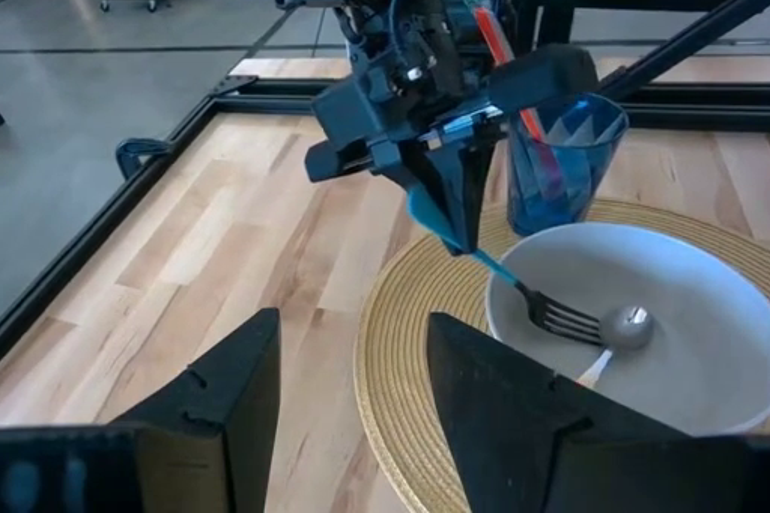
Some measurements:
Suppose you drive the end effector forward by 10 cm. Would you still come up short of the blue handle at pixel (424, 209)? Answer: yes
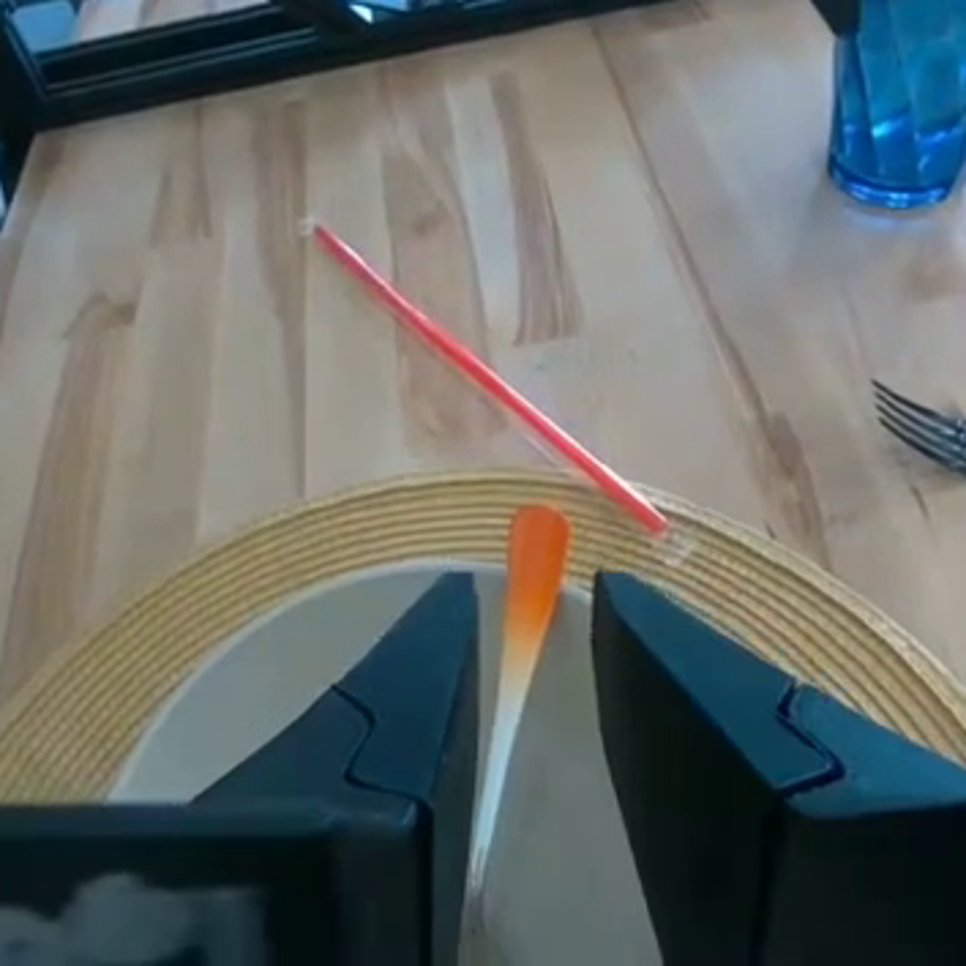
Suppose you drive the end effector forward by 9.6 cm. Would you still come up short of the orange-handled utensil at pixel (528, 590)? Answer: yes
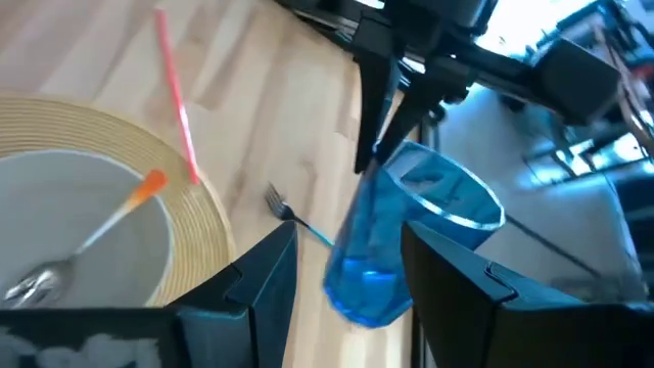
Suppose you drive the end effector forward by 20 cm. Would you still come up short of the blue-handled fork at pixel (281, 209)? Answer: yes
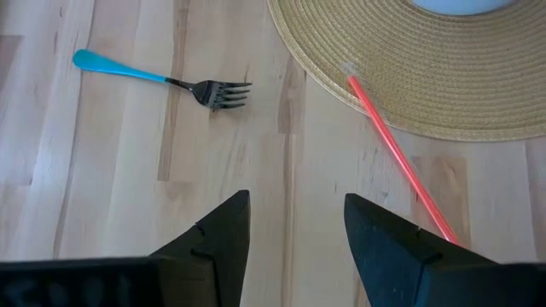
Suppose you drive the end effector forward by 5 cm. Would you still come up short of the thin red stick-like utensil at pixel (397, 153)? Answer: yes
